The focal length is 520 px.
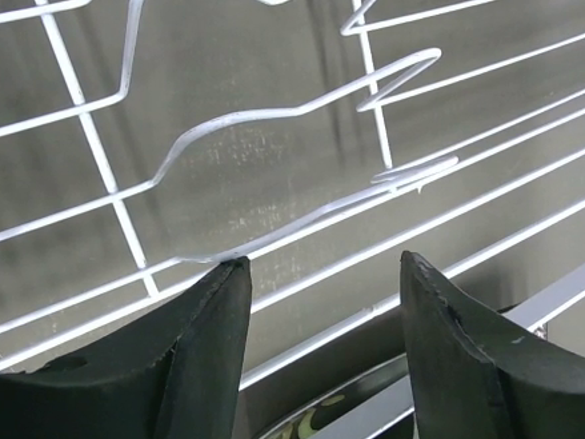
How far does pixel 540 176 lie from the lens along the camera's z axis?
0.306 metres

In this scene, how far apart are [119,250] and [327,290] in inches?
3.97

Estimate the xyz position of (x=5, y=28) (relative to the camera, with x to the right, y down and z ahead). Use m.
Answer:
(-0.093, -0.062, 0.170)

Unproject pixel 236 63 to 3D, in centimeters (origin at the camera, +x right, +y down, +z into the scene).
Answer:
(-2.2, -6.2, 20.6)

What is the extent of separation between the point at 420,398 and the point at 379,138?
6.09 inches

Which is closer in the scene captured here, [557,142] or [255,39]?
[255,39]

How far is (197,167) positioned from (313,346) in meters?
0.108

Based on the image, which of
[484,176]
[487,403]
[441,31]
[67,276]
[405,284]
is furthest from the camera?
[484,176]

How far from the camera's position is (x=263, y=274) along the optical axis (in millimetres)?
239

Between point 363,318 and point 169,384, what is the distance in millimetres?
202

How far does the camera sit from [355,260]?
259 millimetres

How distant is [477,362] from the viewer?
7.2 cm

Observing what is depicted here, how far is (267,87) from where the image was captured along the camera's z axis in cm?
21.4

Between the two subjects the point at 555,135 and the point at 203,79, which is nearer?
the point at 203,79

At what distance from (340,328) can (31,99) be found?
0.561ft

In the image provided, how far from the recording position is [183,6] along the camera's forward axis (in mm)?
191

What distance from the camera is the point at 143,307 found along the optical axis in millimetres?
216

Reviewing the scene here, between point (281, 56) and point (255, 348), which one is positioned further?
point (255, 348)

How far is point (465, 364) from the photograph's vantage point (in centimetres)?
7.5

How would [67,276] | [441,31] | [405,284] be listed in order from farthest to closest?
[441,31] > [67,276] > [405,284]

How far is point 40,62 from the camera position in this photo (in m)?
0.177

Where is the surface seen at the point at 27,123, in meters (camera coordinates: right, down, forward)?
(-0.089, -0.032, 0.178)

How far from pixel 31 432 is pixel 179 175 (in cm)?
16.6
